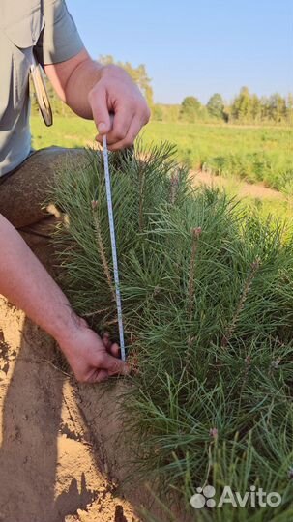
how wide the brown stem seen at <102, 248> is? A rough figure will do. Use a full sentence.
=> The brown stem seen at <102, 248> is approximately 0.01 m in width.
What length does the brown stem seen at <102, 248> have? A rough figure will do. Use a full sentence.
=> Taking its longest dimension, the brown stem seen at <102, 248> measures about 0.15 m.
Estimate the camera's range to the measuring tape. A rough figure will do. Use a full sentence.
=> The z-distance from the camera to the measuring tape is 1.13 m.
